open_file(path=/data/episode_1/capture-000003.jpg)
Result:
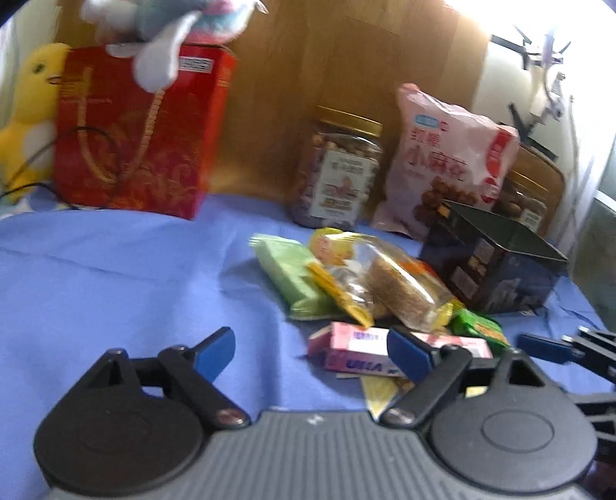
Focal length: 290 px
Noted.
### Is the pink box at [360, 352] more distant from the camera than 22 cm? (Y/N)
N.

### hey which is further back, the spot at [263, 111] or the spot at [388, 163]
The spot at [388, 163].

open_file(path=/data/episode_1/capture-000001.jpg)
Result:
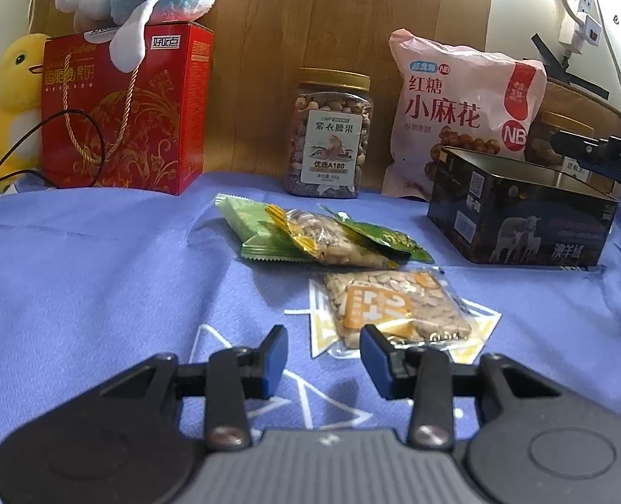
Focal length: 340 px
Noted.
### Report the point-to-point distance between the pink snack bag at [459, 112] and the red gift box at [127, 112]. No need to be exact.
39 cm.

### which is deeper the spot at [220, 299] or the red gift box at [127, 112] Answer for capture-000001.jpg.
The red gift box at [127, 112].

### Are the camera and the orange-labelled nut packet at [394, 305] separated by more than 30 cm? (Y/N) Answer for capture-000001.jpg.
N.

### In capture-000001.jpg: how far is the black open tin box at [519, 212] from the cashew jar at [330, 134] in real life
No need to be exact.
22 cm.

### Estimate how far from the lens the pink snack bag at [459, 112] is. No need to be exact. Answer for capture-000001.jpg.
38 cm.

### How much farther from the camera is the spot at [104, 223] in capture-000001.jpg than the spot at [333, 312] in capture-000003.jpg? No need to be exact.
7 cm.

